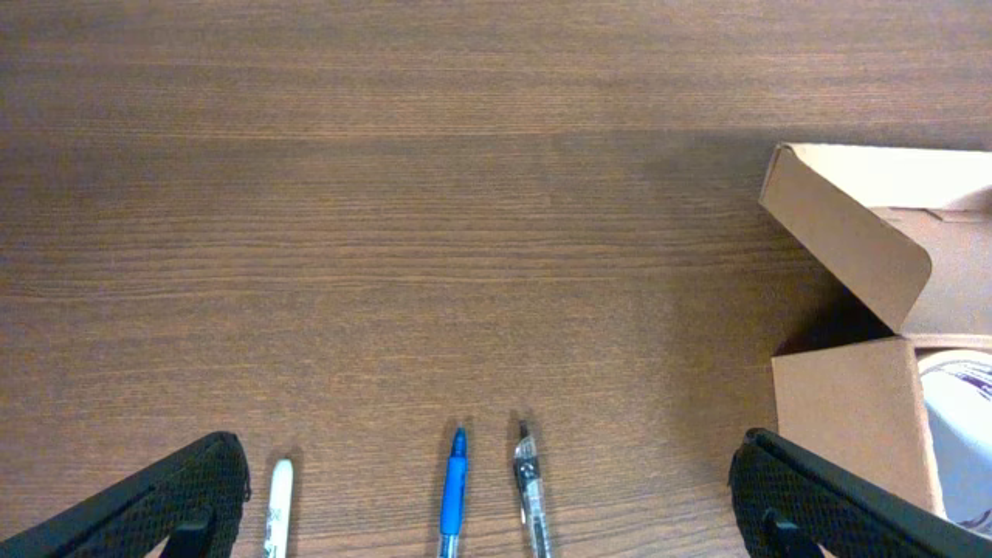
Counting sideways only, which of the white marker located at (281, 496) or the blue pen located at (453, 502) sits farther from the right side of the frame?
Options: the white marker | the blue pen
-> the white marker
If a printed copy of the photo were rotated by 180 degrees twice, where would the white marker located at (281, 496) be, left or right?
Options: right | left
-> left
